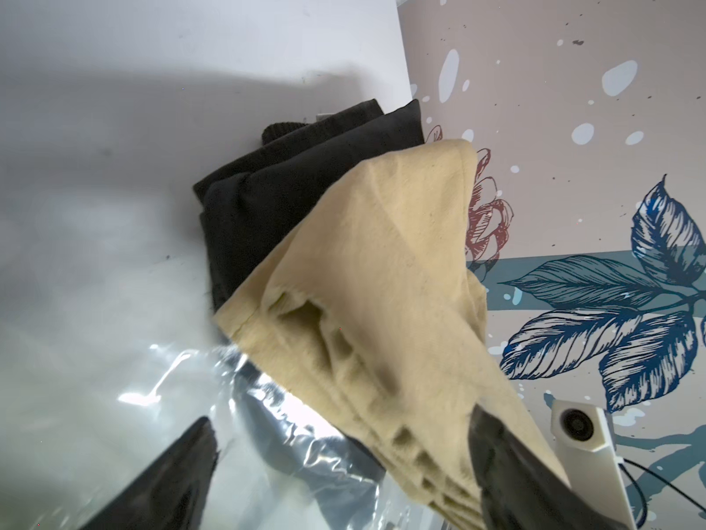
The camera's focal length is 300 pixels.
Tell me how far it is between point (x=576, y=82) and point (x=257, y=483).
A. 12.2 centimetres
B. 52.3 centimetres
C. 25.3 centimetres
B.
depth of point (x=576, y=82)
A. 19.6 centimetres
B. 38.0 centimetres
B.
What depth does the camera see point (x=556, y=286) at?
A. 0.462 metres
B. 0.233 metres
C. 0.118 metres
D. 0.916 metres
A.
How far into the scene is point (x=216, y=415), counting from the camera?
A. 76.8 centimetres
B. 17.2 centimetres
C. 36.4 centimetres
B.
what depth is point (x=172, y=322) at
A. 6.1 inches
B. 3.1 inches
A.
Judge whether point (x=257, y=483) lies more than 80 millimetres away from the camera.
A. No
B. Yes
B.
